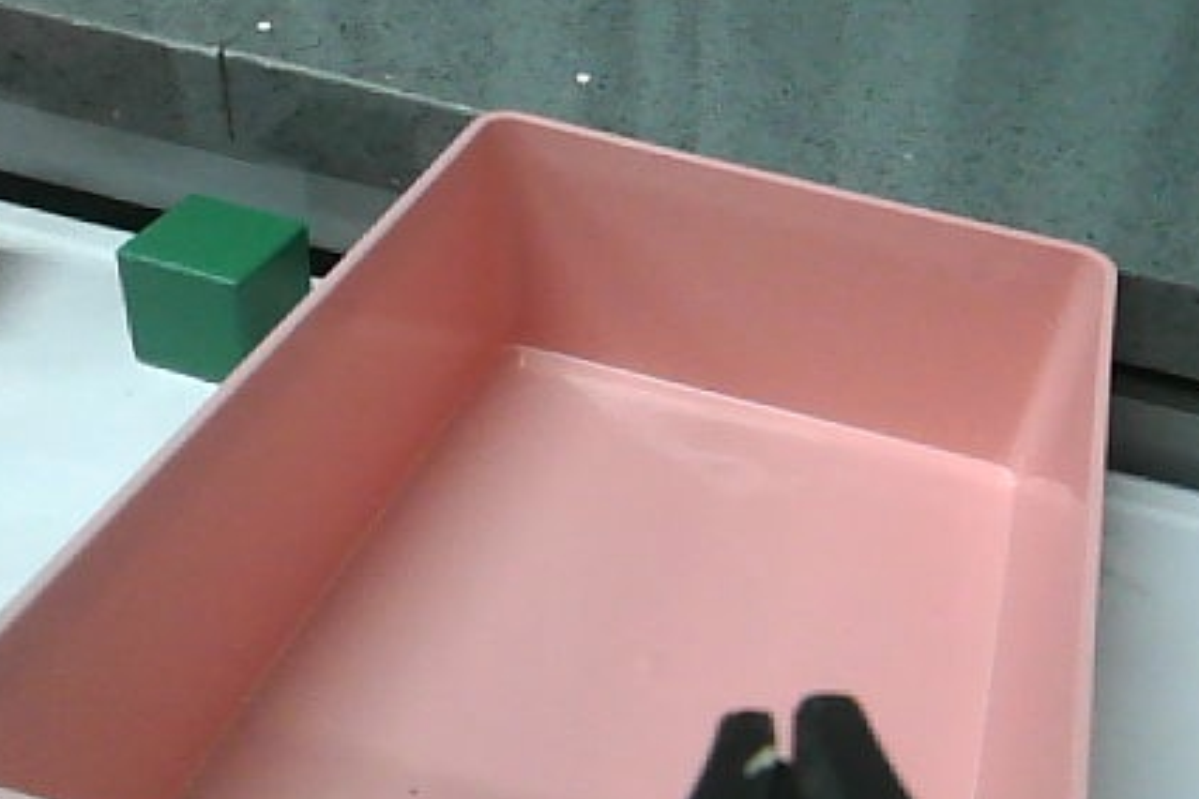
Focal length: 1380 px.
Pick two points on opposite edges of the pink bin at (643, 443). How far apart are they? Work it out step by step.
True span ≈ 24.8 cm
Edge pixels: (29, 589), (1091, 645)
Apparent span = √((1091 - 29)² + (645 - 589)²) = 1063 px
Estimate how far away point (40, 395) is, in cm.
50.5
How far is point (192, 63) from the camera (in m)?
0.531
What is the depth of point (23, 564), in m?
0.444
